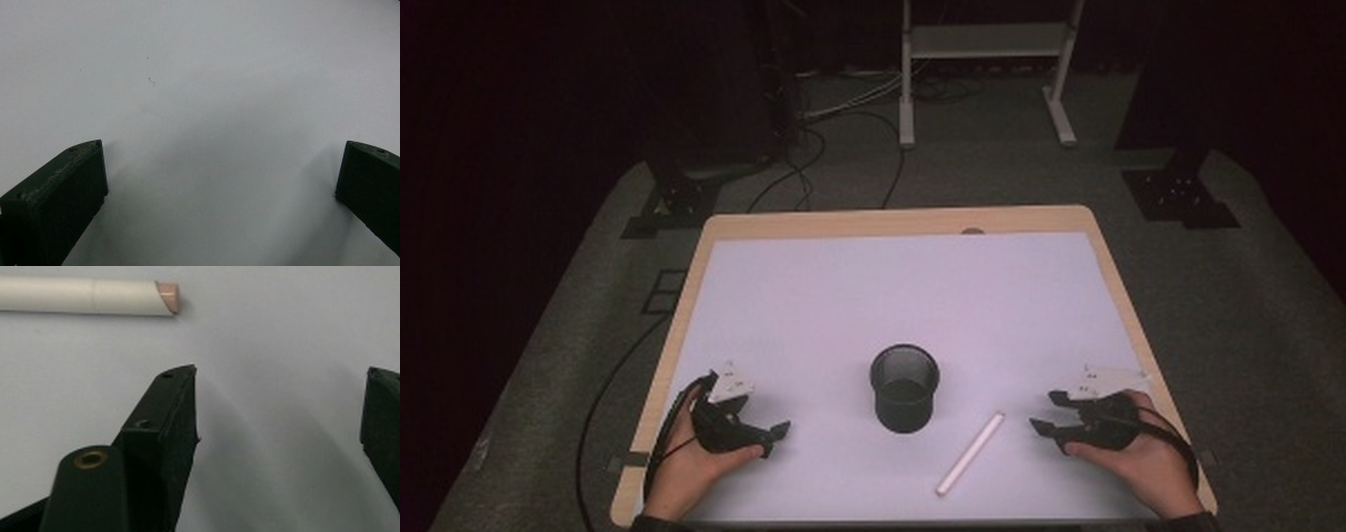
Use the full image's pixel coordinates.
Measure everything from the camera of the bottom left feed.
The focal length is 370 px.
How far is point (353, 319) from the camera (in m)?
0.139
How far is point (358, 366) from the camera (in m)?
0.131
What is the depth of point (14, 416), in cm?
11.9
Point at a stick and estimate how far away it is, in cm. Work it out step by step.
Location: (29, 293)
Endpoints: (32, 310), (33, 278)
Apparent size = sqrt((33 - 32)**2 + (310 - 278)**2) = 32 px
Actual size ~ 1.1 cm
Depth = focal length * actual size / apparent size = 370 * 1.1 / 32 = 12.7 cm
